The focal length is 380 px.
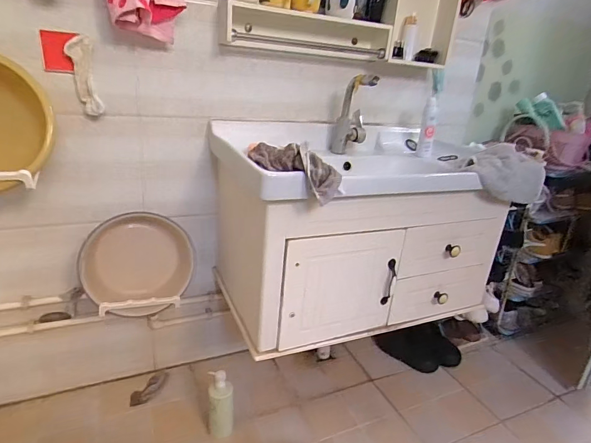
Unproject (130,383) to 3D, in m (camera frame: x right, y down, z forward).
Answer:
(-0.566, 0.555, 1.310)

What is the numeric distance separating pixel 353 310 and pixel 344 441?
48.4cm

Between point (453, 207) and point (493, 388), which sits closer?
point (453, 207)

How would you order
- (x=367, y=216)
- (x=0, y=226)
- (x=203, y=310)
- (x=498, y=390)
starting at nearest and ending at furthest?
(x=367, y=216)
(x=0, y=226)
(x=203, y=310)
(x=498, y=390)

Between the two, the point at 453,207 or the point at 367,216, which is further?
the point at 453,207

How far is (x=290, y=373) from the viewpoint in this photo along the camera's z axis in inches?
53.99

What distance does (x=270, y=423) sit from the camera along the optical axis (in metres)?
1.195

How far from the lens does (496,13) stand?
1306mm

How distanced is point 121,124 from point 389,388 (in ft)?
4.063

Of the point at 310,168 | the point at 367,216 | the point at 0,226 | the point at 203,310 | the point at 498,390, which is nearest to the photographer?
the point at 310,168

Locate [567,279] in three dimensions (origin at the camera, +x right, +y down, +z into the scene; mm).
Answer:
(1481, 314, 2079)

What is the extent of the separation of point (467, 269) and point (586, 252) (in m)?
1.176

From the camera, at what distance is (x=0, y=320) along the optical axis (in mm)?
1094

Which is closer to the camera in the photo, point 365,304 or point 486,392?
point 365,304

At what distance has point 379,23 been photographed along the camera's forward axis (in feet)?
3.684

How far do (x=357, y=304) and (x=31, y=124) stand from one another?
929mm

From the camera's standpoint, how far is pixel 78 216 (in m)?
1.057

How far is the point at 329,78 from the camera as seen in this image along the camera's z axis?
121.7 centimetres

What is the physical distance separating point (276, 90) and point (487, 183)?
67.4 centimetres

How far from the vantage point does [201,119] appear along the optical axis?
3.578 feet

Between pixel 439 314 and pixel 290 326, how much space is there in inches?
19.63

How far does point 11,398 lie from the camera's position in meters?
1.215

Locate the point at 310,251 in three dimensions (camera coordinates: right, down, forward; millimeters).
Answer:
(34, 69, 870)
